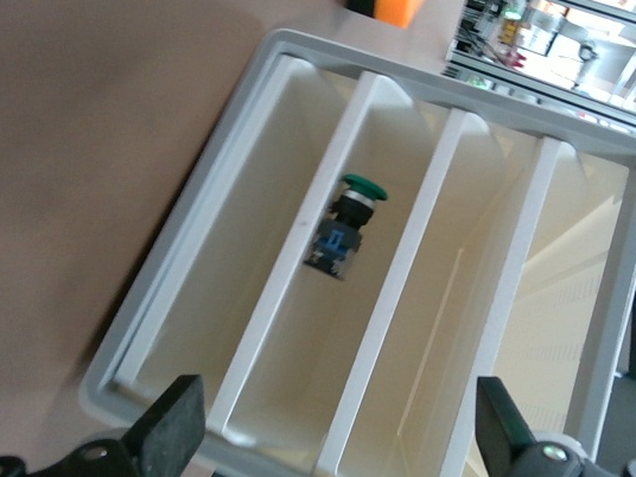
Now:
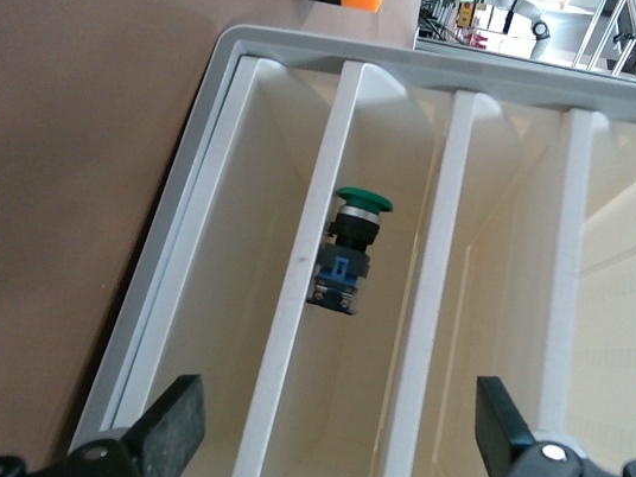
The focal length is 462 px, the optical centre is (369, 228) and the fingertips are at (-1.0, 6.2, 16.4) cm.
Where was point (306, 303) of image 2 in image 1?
[302, 263]
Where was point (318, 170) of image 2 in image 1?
[327, 156]
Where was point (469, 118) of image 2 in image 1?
[457, 132]
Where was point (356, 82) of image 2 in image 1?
[370, 89]
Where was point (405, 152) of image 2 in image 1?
[406, 153]
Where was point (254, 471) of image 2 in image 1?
[232, 399]
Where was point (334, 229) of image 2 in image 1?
[336, 207]
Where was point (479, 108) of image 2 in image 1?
[469, 125]
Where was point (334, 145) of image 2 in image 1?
[343, 138]
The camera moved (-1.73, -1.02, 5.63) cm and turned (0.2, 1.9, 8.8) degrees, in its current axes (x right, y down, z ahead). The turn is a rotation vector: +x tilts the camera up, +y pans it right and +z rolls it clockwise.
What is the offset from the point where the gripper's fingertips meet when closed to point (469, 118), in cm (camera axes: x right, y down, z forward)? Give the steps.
Same point in image 1: (457, 132)
Lens distortion: small
Corrected for the turn = (457, 132) rotated by (-0.2, -1.9, -8.8) degrees = (426, 123)
Parallax in x = 426 - 469 = -43 px
Pixels from centre = 426 - 369 = 57 px
Depth = (focal length * move right - pixels from centre * move ahead) / parallax = (462 * (-1.73) - 57 * 5.63) / (-43) = (-799.26 - 320.91) / (-43) = -1120.17 / (-43) = 26.1 cm
Right of the camera = (x - centre x) * depth / focal length = (469 - 369) * 26.1 / 462 = 5.6 cm
Down from the camera = (y - centre y) * depth / focal length = (118 - 228) * 26.1 / 462 = -6.2 cm
Offset = (right, down, depth) - fingertips = (5.6, -6.2, 26.1) - (-1.0, 6.2, 16.4) = (6.6, -12.4, 9.7) cm
Between the fingers? no
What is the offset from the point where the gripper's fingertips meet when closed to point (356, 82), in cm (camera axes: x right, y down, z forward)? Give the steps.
Same point in image 1: (370, 89)
Lens distortion: small
Corrected for the turn = (370, 89) rotated by (-0.2, -1.9, -8.8) degrees = (334, 93)
Parallax in x = 334 - 356 = -22 px
Pixels from centre = 334 - 369 = -35 px
Depth = (focal length * move right - pixels from centre * move ahead) / parallax = (462 * (-1.73) - (-35) * 5.63) / (-22) = (-799.26 - (-197.05)) / (-22) = -602.21 / (-22) = 27.4 cm
Right of the camera = (x - centre x) * depth / focal length = (356 - 369) * 27.4 / 462 = -0.8 cm
Down from the camera = (y - centre y) * depth / focal length = (82 - 228) * 27.4 / 462 = -8.7 cm
Offset = (right, down, depth) - fingertips = (-0.8, -8.7, 27.4) - (-1.0, 6.2, 16.4) = (0.2, -14.9, 11.0) cm
Between the fingers? no
